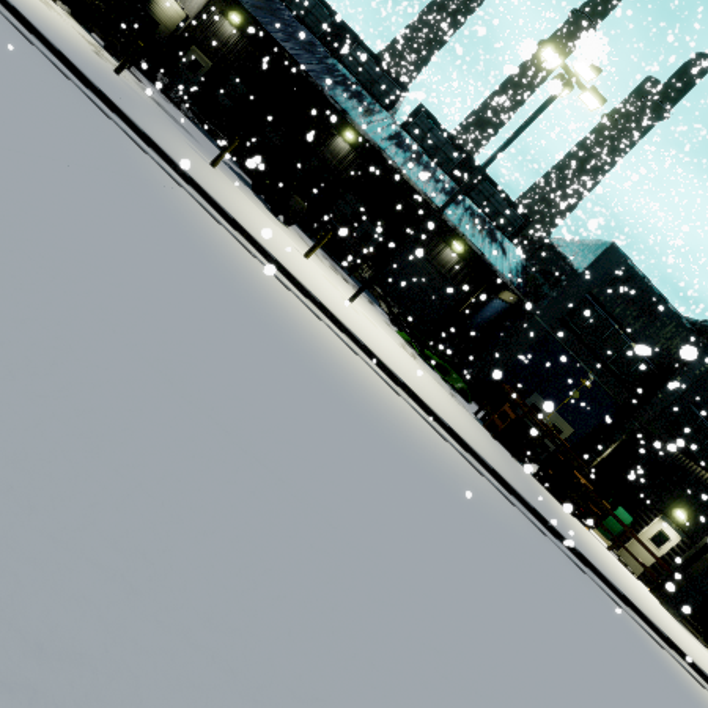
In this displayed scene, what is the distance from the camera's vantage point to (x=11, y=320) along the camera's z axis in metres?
3.30

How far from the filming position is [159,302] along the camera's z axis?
534cm

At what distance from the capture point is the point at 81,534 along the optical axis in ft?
8.43

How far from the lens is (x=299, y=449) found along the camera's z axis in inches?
211

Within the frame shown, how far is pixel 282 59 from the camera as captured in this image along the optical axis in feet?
92.1

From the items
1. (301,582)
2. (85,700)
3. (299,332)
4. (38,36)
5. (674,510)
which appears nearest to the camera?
(85,700)

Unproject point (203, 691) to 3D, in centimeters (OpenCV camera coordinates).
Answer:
(-70, 155, 249)

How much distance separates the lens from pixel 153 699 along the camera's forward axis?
2.28m

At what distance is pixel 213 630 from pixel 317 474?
2.47m

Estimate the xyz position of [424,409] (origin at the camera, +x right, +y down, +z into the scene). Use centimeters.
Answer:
(172, 132, 1253)

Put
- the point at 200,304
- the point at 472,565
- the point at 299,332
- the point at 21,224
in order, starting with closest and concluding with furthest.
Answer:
the point at 21,224 → the point at 200,304 → the point at 472,565 → the point at 299,332

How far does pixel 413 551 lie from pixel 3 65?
29.8 feet

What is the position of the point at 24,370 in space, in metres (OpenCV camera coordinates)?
(-1.99, 0.09, 3.06)

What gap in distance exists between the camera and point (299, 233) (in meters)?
22.8

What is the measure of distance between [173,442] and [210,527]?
2.31 feet

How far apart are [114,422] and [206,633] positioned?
1423mm

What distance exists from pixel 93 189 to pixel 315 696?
6119mm

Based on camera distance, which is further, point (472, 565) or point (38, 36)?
point (38, 36)

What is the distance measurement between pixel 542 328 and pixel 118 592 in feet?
80.6

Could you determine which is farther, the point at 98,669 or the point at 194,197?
the point at 194,197

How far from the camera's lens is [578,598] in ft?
34.3

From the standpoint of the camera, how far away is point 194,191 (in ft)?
36.4
